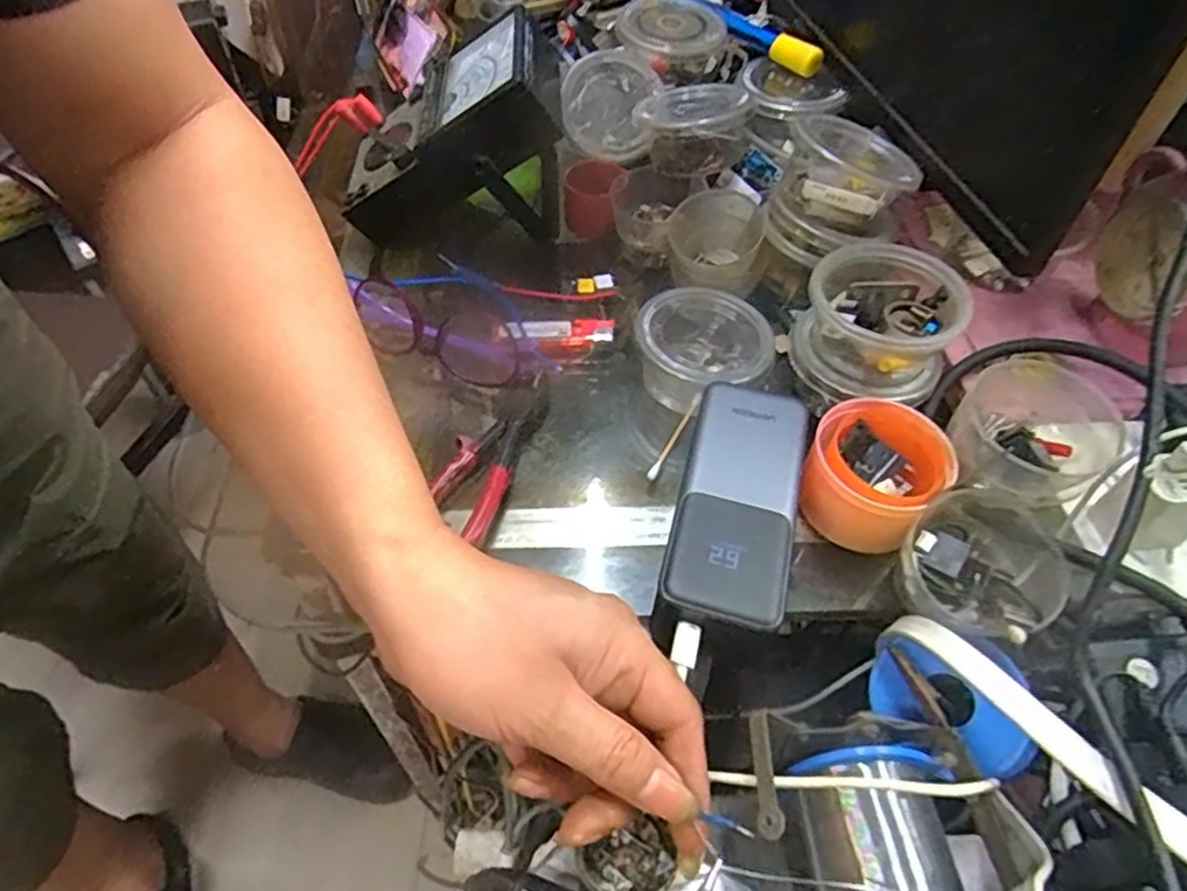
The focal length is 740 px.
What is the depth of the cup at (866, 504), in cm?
37.4
